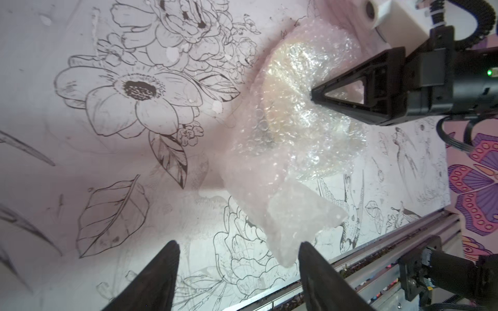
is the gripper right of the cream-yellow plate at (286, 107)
no

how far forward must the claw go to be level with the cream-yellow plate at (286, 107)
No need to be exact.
5 inches

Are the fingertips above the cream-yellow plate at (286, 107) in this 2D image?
no

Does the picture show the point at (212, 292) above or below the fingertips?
below

